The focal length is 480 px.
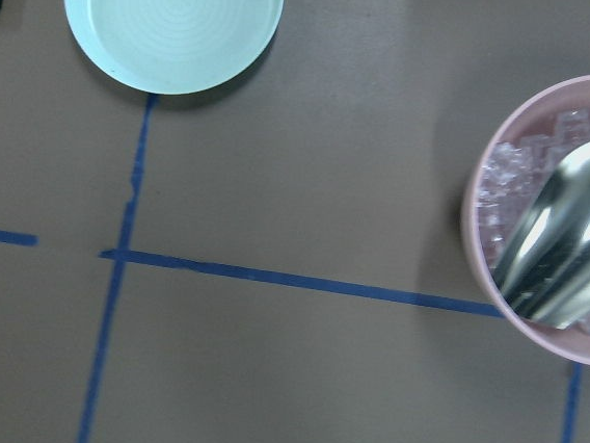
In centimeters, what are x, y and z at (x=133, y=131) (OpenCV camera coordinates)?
(-14.0, -7.8, 42.0)

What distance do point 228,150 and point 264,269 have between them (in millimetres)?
108

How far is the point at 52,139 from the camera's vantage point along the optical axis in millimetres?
419

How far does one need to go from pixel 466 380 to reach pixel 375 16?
1.077 feet

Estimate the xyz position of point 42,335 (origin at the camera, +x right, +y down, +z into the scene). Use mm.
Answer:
(-213, 96, 410)

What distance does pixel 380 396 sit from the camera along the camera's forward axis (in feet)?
1.341

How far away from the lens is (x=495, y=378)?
1.344 ft

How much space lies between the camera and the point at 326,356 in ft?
1.346

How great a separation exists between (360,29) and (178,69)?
0.165 m

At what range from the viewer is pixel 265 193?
41.7 centimetres

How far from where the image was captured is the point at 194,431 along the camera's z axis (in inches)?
16.01

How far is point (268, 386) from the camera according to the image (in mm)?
409

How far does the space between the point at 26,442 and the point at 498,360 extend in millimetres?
402

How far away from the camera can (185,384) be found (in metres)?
0.409

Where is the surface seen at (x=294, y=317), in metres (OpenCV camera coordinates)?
(0.000, 0.082, 0.412)

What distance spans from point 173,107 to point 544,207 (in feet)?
1.011

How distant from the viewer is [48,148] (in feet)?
1.374

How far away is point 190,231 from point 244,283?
0.064 metres
